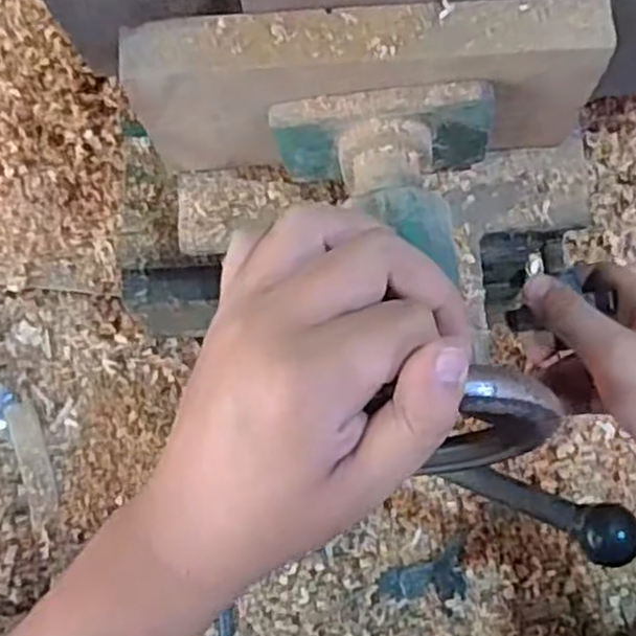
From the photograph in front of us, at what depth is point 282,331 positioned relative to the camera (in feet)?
0.806

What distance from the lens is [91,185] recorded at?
51.6 cm

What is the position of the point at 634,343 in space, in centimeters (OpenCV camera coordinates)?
(14.4, 1.2, 33.6)

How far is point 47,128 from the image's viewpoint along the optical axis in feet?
1.649

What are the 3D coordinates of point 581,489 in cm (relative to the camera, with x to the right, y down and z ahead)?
(18.2, 11.8, 51.0)

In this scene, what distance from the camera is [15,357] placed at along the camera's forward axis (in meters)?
0.577

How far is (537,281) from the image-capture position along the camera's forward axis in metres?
0.382

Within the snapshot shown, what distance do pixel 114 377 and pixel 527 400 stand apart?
0.372 metres

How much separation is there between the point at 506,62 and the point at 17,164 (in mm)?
346

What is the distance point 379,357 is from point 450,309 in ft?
0.149

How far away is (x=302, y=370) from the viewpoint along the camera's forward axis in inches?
9.12

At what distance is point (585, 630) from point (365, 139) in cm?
36.8

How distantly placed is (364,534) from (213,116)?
0.303m

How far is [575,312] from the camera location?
0.361 m

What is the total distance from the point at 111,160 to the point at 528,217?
10.93 inches

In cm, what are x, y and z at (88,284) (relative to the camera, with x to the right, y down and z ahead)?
(-16.1, -2.4, 54.2)

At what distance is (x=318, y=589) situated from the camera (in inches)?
19.97

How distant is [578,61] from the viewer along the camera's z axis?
321mm
